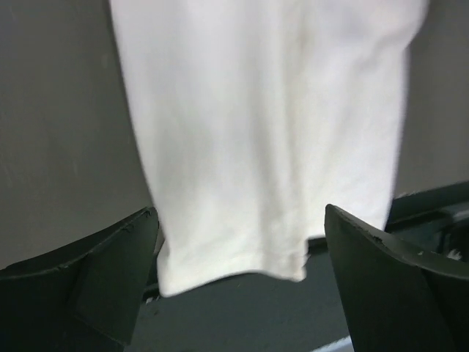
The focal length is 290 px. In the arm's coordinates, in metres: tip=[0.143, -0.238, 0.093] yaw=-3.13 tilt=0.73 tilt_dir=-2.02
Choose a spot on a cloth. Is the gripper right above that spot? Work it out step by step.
Cloth: at (267, 103)
Where the gripper would land: (204, 181)
Gap right in the picture ≈ 0.049 m
Gap up in the picture ≈ 0.057 m
Picture right, in the arm's axes = (cos(yaw), sin(yaw)) = (cos(-3.13), sin(-3.13)) = (-1.000, -0.012)
Picture up, in the arm's axes = (-sin(yaw), cos(yaw)) = (0.012, -1.000)
Move = gap right × picture right + gap up × picture up = 0.049 × (-1.000, -0.012) + 0.057 × (0.012, -1.000) = (-0.048, -0.058) m
Goal = tip + move = (0.143, -0.238) + (-0.048, -0.058) = (0.095, -0.296) m
Length of the move = √((-0.048)² + (-0.058)²) = 0.075 m
Lined up (within 0.02 m)? 0.075 ≥ 0.02, so no
